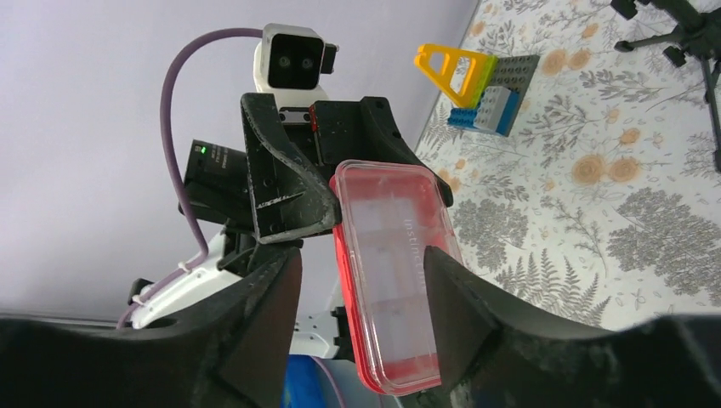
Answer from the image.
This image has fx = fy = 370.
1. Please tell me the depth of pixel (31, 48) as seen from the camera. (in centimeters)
57.1 cm
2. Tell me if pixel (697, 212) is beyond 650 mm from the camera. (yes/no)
no
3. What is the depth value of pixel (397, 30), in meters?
0.763 m
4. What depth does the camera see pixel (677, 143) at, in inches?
14.6 in
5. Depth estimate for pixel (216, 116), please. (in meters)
0.706 m
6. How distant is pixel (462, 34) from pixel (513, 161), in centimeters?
36.3 cm
